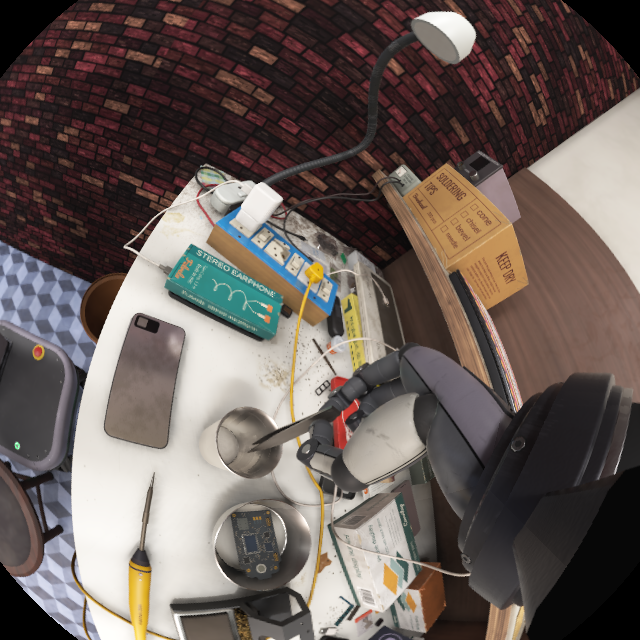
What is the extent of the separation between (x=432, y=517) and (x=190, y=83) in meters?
1.169

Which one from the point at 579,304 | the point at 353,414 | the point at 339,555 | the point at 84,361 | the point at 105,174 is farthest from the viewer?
the point at 84,361

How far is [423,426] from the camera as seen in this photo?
6.7 cm

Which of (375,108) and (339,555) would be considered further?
(375,108)

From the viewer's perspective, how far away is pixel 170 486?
0.588 ft

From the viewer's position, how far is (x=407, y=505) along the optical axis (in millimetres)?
369

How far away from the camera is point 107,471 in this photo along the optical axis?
0.460 feet

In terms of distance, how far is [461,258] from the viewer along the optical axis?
0.320 meters

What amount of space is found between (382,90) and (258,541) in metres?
0.827

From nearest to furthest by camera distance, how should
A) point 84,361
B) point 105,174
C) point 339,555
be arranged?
point 339,555, point 105,174, point 84,361

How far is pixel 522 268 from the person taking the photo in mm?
331

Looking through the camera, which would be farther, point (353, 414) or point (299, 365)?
point (299, 365)

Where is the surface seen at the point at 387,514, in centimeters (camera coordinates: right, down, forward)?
(10.2, 29.3, 27.2)

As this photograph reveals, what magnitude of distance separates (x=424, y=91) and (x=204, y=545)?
89.3 centimetres

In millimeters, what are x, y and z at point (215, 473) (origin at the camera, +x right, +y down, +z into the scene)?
(-120, 176, 221)

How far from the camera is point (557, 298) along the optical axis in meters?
0.361

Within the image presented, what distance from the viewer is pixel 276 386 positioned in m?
0.341

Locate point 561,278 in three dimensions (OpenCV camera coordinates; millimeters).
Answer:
(567, -97, 358)

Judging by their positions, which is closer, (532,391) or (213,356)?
(213,356)

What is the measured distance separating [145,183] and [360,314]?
697mm

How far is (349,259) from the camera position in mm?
696

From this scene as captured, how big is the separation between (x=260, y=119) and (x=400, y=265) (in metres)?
0.629

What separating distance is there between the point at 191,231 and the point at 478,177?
0.525m
